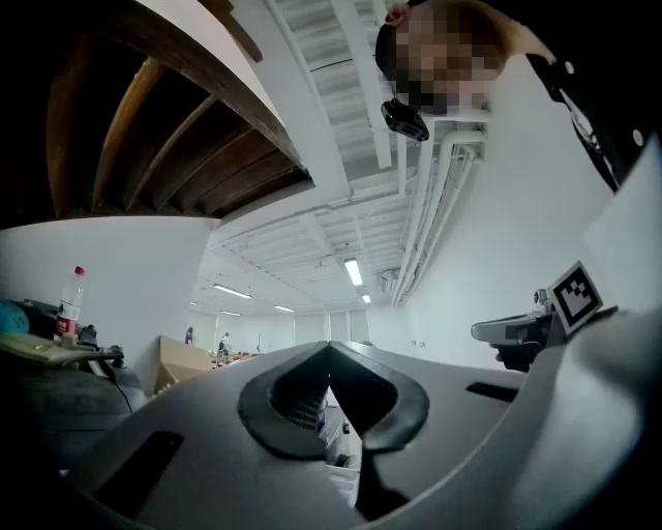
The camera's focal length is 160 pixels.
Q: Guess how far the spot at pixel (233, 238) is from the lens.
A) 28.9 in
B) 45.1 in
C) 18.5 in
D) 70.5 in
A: D) 70.5 in
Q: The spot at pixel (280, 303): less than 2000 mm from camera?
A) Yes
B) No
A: B) No
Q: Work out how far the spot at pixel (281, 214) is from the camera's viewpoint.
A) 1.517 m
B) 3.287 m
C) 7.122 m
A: A) 1.517 m
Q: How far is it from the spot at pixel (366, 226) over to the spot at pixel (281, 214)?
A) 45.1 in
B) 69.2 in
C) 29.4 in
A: A) 45.1 in
